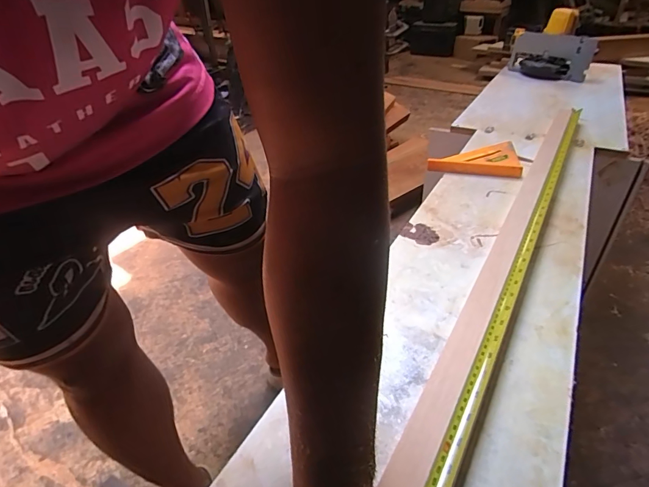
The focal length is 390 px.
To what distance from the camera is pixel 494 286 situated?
47.2 cm

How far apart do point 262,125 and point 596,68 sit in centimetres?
149.8

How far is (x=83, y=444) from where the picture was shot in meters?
0.921

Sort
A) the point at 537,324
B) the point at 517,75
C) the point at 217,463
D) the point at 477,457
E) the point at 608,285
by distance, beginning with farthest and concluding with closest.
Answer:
the point at 517,75, the point at 608,285, the point at 217,463, the point at 537,324, the point at 477,457

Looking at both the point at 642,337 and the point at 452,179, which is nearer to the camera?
the point at 452,179

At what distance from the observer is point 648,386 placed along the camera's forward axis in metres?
0.928

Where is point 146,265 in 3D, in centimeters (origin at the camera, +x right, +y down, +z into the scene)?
(-61.4, 7.7, 138.9)

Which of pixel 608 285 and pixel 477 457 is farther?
pixel 608 285

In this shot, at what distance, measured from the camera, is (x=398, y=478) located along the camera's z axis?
309 millimetres

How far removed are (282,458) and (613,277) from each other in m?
1.303

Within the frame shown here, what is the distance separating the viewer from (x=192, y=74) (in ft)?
1.588

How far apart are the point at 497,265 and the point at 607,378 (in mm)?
720

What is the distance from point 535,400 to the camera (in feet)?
1.260

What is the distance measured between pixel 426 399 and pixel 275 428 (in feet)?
0.479

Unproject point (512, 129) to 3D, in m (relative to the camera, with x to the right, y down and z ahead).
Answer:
(0.471, -0.286, 0.967)

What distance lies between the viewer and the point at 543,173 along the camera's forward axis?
70.2 cm

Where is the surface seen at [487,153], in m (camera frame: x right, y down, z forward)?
(0.357, -0.197, 0.850)

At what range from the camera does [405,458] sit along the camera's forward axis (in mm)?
320

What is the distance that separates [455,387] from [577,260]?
0.325 meters

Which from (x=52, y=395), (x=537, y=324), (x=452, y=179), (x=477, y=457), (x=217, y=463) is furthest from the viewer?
(x=52, y=395)

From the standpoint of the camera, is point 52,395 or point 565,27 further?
point 565,27

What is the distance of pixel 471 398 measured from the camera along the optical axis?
355 mm

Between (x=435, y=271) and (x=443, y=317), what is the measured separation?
0.085 metres
